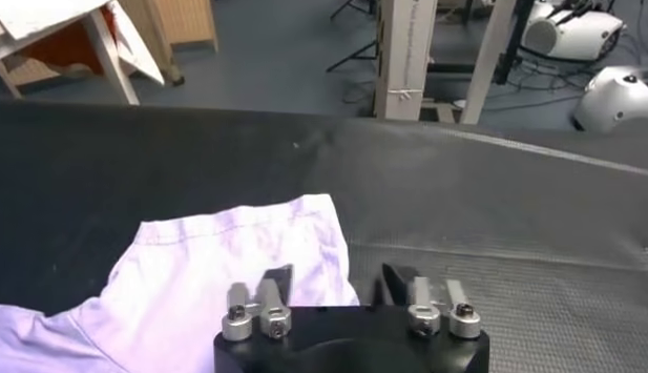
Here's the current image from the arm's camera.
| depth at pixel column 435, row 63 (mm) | 2055 |
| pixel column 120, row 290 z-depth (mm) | 225 |
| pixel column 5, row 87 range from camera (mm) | 1981 |
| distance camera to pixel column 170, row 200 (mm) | 291 |
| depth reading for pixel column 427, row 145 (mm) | 332 |
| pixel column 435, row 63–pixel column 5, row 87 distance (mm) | 2504 |
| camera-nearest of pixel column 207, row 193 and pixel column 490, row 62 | pixel column 207, row 193 |
